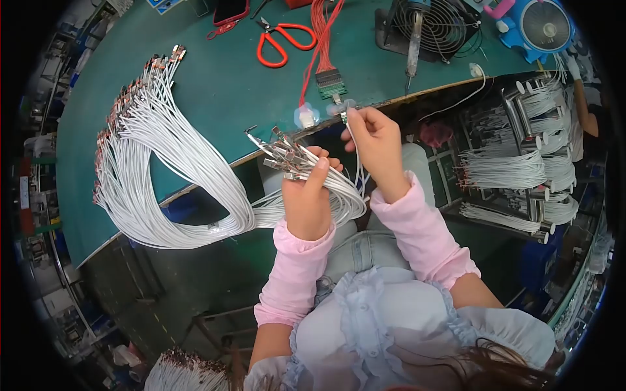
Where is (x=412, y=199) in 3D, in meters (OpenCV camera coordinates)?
(0.124, 0.015, 0.236)

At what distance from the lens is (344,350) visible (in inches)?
6.73

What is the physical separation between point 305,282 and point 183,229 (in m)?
0.26

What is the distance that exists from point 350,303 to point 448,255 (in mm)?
166

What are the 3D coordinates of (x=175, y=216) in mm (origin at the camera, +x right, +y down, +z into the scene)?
(-804, 166, 936)

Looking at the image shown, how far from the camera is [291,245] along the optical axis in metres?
0.24

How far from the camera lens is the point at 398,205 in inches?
9.48

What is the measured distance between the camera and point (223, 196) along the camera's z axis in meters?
0.28

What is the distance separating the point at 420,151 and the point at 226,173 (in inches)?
22.06

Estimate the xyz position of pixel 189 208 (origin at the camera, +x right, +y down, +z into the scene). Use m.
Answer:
(-0.752, 0.122, 1.022)

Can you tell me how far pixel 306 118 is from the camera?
251 mm

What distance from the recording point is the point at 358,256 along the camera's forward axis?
1.162 feet

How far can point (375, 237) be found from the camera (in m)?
0.40

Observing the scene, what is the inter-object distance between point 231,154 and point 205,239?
21.0 cm

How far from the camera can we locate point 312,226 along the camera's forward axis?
239mm

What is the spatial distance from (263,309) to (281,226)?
157 millimetres

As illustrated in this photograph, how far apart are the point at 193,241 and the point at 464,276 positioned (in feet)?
1.57

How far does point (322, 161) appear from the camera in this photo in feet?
0.78
